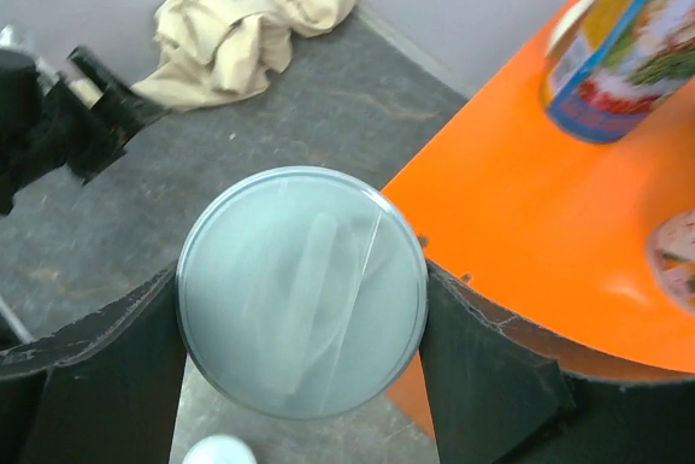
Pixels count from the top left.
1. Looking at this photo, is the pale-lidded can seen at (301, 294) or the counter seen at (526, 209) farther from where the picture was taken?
the counter
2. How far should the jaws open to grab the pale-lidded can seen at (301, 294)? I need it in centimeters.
6.8 centimeters
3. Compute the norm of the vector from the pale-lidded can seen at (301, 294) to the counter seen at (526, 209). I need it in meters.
0.206 meters
